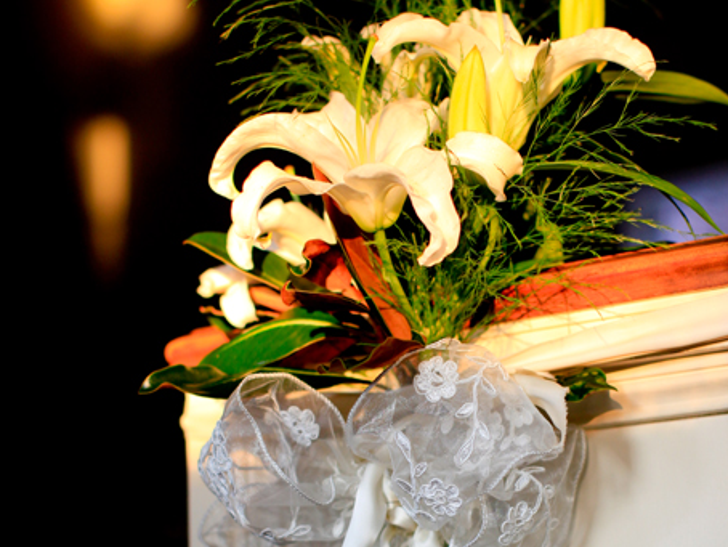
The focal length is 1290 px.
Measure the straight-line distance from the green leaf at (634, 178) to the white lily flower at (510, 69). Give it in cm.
11.5 cm

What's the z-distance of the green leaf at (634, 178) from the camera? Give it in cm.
90.0 cm

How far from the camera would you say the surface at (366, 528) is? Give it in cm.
94.0 cm

